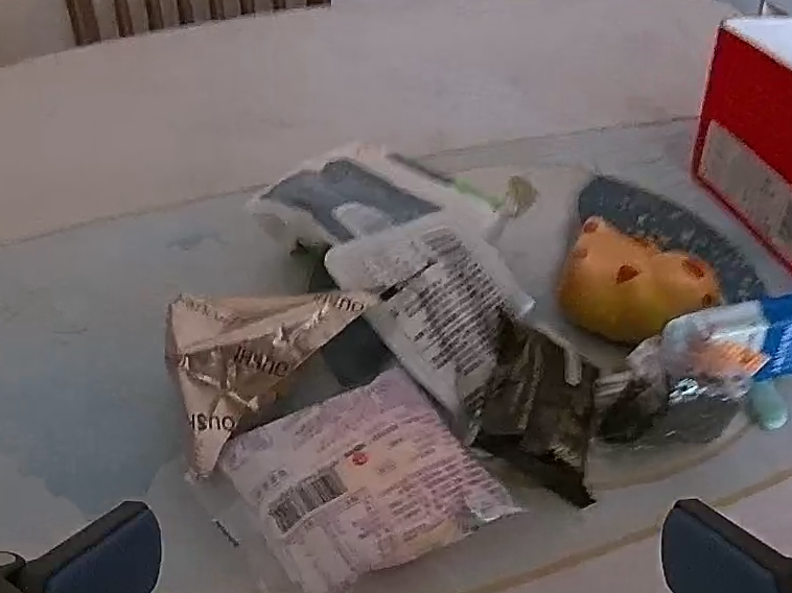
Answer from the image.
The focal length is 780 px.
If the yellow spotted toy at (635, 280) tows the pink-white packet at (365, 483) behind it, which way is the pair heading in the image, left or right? right
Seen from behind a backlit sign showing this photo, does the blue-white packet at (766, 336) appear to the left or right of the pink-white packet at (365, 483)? left
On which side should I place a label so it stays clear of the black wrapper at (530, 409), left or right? left
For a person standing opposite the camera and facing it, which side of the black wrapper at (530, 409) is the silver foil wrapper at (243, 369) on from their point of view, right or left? right
